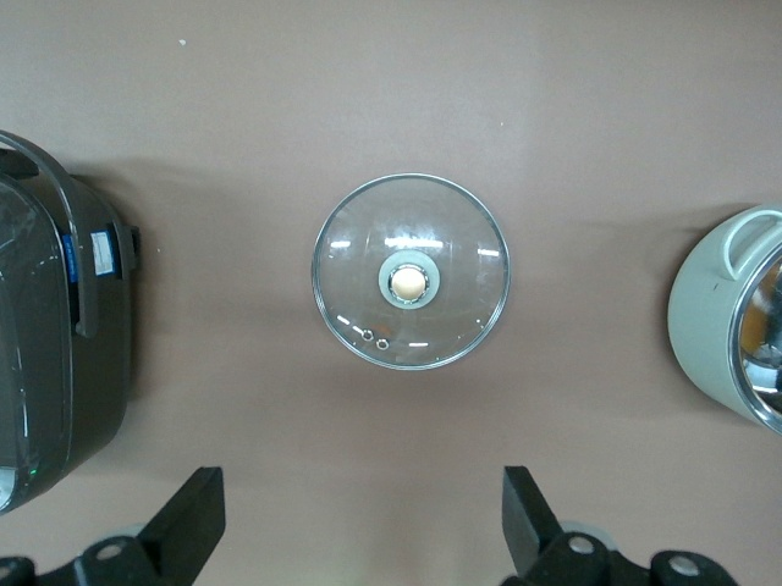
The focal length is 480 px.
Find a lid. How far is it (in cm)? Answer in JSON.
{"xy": [411, 269], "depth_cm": 52.5}
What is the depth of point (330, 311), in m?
0.589
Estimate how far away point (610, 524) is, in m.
0.625
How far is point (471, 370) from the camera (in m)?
0.596
